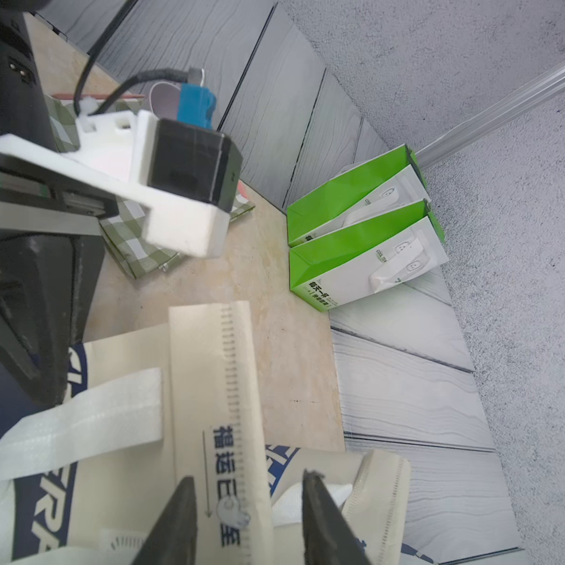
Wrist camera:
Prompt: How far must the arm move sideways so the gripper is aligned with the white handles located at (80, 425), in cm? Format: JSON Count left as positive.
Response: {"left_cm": 7.0}

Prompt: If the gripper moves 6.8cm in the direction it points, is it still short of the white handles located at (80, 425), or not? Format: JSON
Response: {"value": false}

